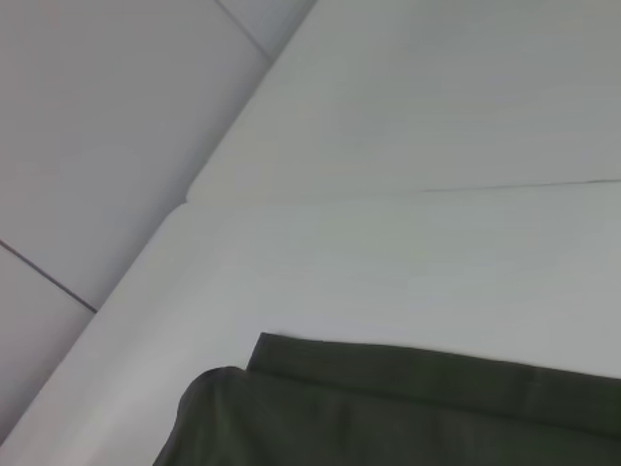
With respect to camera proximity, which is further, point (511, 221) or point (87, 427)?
point (87, 427)

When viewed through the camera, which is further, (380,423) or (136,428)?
(136,428)

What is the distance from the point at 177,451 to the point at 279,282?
0.156 m

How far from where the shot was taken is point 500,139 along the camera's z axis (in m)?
0.591

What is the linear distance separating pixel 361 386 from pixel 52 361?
50.7cm

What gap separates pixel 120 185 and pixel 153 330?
224mm

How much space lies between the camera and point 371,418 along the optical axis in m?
0.495

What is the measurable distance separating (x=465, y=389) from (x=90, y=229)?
23.00 inches

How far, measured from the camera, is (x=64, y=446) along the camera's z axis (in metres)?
0.768

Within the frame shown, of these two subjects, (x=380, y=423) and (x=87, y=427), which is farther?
(x=87, y=427)

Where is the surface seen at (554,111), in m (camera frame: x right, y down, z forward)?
(0.169, -0.085, 0.570)

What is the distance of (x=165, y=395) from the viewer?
0.697 meters

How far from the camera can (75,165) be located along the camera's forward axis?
916 mm

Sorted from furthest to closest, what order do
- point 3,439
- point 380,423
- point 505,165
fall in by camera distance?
point 3,439, point 505,165, point 380,423

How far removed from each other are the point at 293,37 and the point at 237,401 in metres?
0.582

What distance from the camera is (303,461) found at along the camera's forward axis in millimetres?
512

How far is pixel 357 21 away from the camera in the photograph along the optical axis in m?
0.929

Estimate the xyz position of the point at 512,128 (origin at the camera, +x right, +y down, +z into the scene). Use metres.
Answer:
(0.145, -0.075, 0.589)

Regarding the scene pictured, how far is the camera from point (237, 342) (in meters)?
0.667

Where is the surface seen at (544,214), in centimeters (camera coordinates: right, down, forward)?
(14.4, -1.1, 50.6)

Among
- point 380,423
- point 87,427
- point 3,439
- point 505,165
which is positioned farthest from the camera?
point 3,439

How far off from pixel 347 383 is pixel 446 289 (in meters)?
0.087

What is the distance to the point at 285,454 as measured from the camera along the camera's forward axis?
52.7cm
